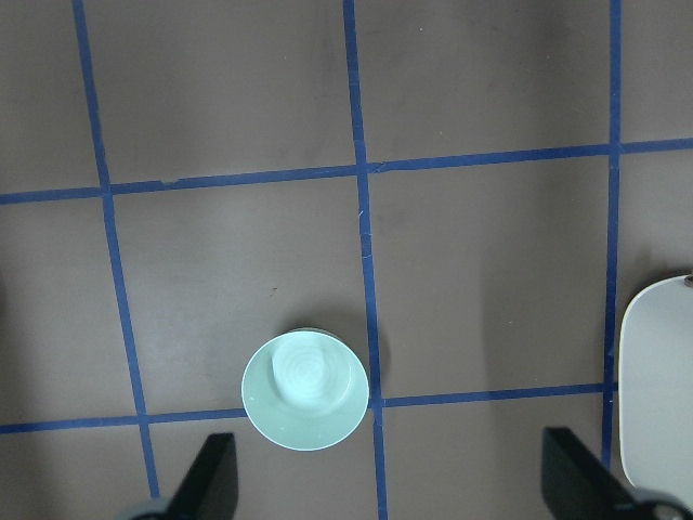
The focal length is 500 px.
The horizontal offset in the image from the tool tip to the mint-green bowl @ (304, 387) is 5.9 cm to the left.
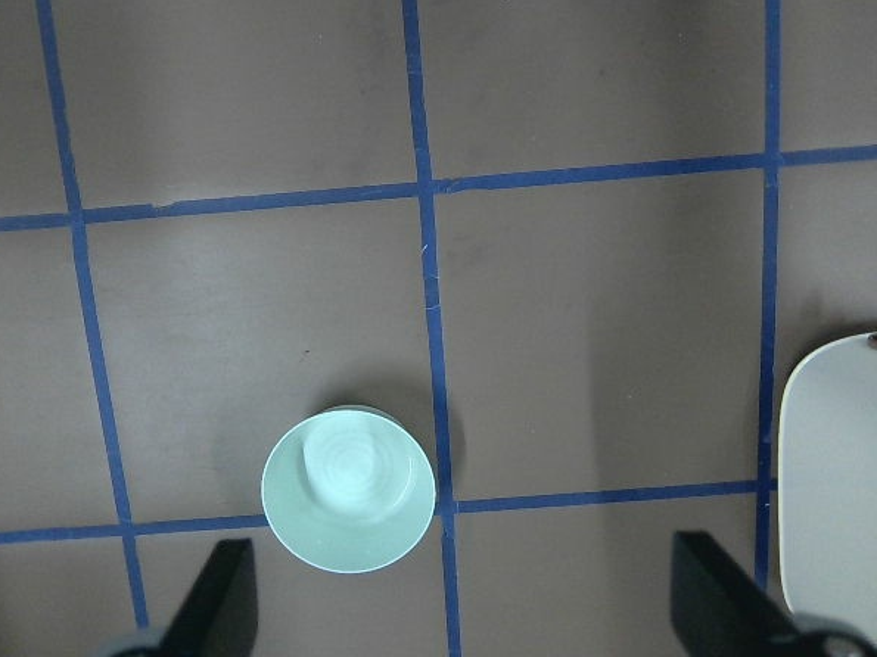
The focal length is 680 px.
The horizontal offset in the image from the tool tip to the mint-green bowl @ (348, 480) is 5.9 cm to the left.
